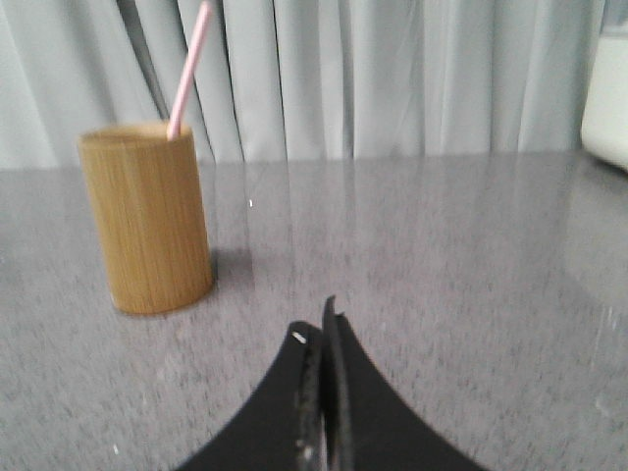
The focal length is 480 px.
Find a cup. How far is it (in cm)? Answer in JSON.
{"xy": [140, 174], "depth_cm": 33.2}
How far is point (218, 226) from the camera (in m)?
0.54
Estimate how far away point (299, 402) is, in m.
0.08
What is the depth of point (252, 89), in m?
0.75
